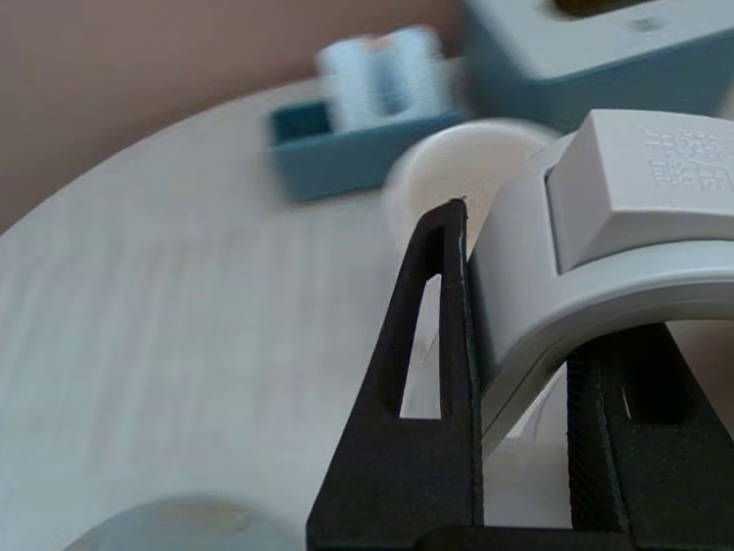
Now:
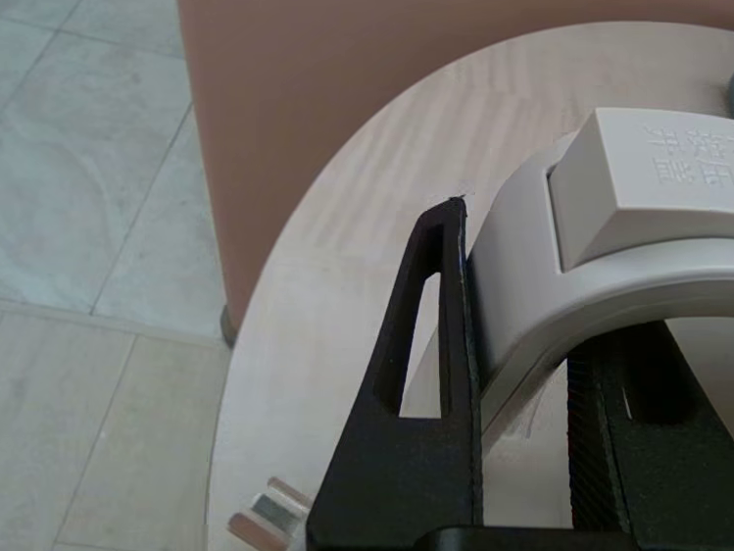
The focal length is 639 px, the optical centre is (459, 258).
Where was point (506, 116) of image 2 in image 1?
[37, 285]
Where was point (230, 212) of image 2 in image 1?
hidden
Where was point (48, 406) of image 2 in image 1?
out of view
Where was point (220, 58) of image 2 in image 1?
out of view
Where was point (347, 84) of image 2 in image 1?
hidden
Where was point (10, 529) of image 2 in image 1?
out of view
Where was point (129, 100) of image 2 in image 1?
out of view
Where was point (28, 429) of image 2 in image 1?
out of view
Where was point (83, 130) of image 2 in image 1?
out of view
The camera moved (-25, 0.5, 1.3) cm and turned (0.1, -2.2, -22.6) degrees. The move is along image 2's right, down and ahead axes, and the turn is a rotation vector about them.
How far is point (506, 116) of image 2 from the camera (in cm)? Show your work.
Same point in image 1: (37, 285)
Lens distortion: small
Corrected for the turn = (37, 285) rotated by (-0.1, 2.2, 22.6) degrees = (92, 130)
Disparity in x = 92 - 506 = -414 px
Pixels from centre = 92 - 459 = -367 px
Depth = (focal length × move right - pixels from centre × move ahead) / disparity = (639 × (-25) - (-367) × 1.3) / (-414) = (-15975 - (-477.1)) / (-414) = -15497.9 / (-414) = 37.4 cm
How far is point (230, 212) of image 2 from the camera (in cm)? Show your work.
Same point in image 1: hidden, so can't triangulate
Depth by eye ≈ 76.2 cm
